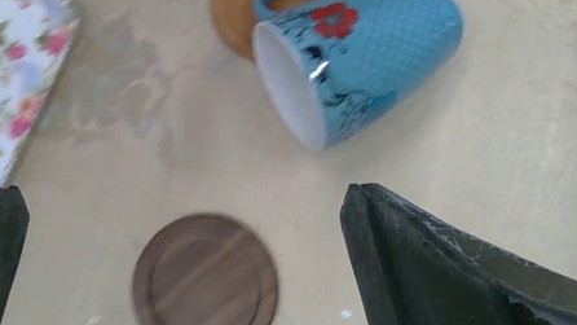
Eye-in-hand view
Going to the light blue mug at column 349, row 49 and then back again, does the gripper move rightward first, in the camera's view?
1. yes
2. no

1

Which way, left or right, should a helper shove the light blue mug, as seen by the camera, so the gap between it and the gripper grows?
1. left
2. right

2

